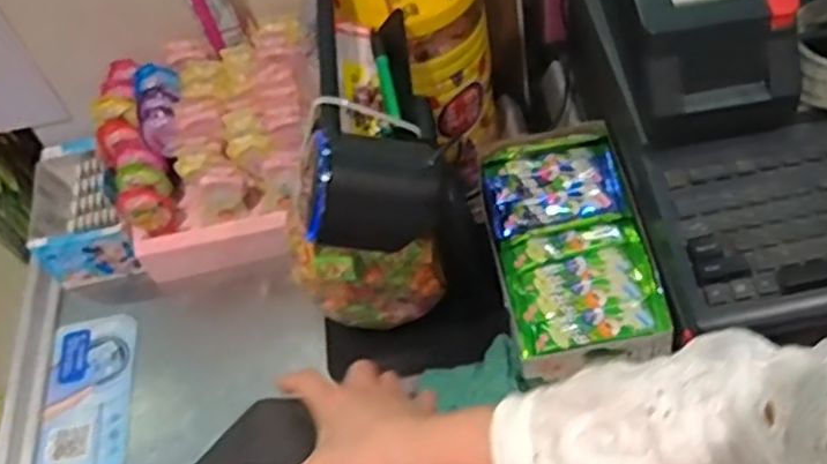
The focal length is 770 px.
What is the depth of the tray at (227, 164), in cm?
75.4
